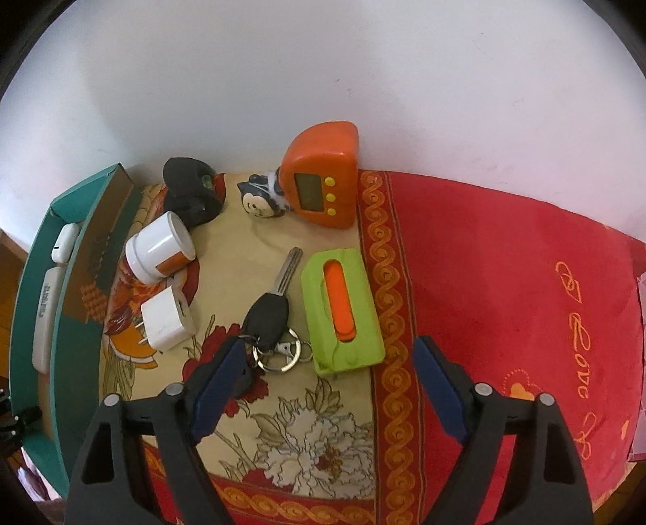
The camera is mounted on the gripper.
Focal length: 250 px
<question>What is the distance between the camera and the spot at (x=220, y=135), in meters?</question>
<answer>about 0.168m</answer>
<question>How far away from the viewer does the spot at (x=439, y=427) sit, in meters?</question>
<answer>about 0.112m</answer>
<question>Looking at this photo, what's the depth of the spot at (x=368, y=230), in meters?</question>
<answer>about 0.168m</answer>
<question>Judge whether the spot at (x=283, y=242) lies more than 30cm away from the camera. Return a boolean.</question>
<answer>false</answer>
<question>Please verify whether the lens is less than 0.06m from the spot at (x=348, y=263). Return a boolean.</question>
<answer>false</answer>
